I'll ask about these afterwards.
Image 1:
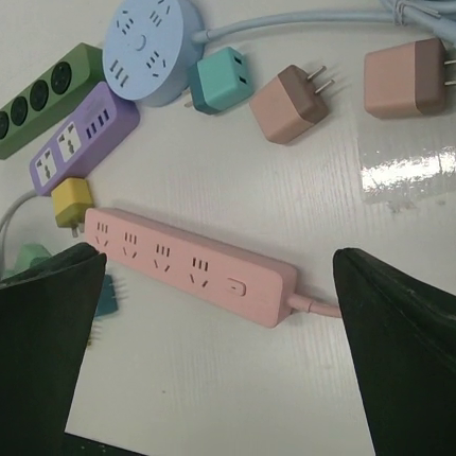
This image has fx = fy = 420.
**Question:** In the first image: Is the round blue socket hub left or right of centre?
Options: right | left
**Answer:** left

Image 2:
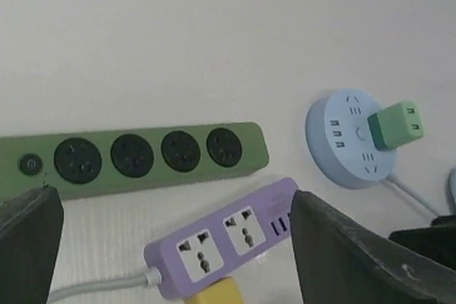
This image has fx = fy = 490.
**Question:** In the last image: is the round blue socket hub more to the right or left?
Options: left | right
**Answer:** right

